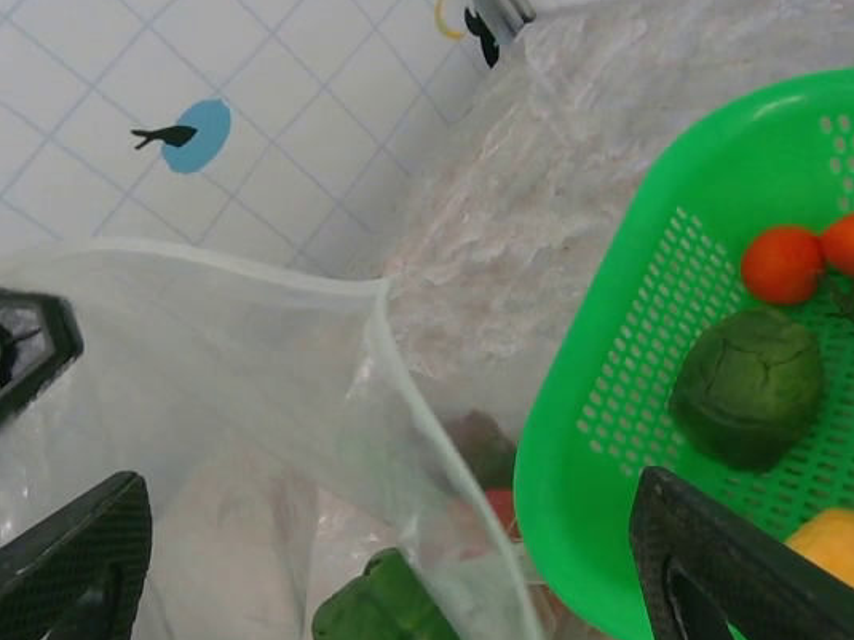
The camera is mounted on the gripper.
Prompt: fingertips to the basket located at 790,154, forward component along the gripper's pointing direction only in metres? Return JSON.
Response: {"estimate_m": 0.238}

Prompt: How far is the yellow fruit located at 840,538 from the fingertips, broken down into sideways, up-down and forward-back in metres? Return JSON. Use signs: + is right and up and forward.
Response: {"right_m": 0.160, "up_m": -0.105, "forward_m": 0.086}

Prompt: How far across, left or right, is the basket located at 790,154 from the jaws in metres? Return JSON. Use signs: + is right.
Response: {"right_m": 0.203}

